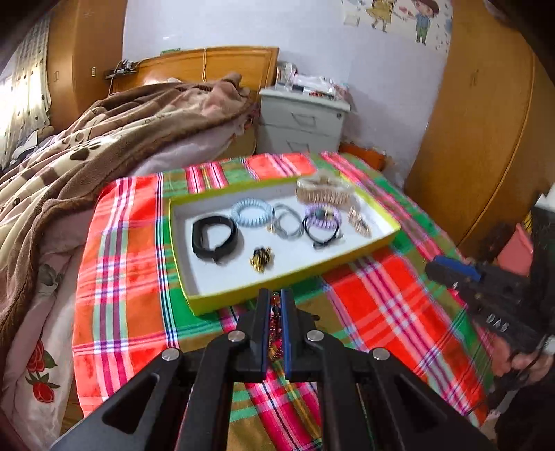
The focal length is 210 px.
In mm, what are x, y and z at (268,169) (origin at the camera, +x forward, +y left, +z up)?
(374, 11, 126)

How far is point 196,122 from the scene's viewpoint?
564mm

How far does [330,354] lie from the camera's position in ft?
0.22

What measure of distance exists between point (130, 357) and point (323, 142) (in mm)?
992

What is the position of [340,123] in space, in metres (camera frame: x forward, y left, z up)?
(0.809, -0.289, 0.506)

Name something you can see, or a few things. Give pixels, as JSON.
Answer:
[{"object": "dark beaded cord bracelet", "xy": [274, 312]}]

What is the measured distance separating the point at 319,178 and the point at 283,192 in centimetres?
6.1

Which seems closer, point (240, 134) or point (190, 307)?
point (190, 307)

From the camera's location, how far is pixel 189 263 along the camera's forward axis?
0.723 feet

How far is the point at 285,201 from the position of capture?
0.32m

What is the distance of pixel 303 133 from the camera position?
2.878 ft

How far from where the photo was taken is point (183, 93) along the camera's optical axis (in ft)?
2.69

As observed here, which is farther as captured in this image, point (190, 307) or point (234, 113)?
point (234, 113)

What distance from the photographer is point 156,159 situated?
1.474ft

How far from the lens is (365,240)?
0.913 feet

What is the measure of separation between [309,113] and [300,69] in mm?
552

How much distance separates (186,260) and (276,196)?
0.17 m

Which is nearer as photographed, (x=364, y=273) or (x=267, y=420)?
(x=267, y=420)
